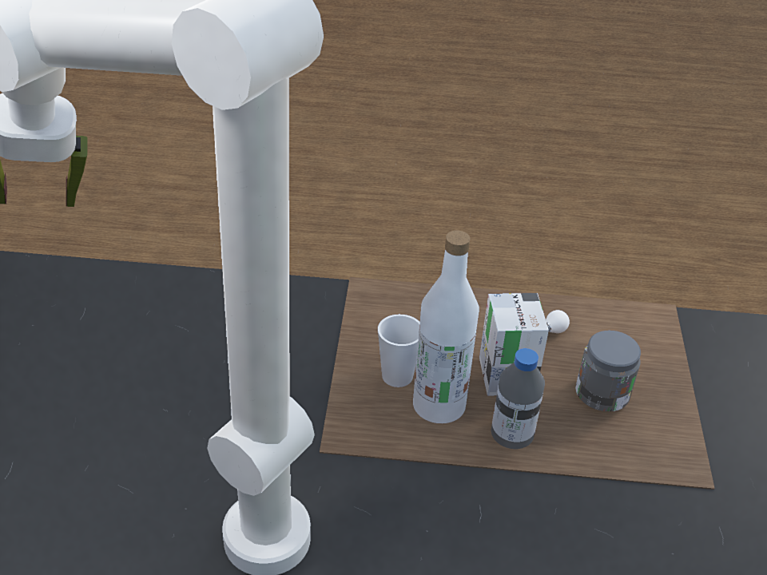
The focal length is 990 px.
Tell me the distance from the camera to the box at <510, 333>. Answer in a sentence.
It's roughly 1.35 meters from the lens.
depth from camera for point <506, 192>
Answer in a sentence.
Its depth is about 3.20 meters.
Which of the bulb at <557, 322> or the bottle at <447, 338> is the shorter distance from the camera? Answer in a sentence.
The bottle is closer.
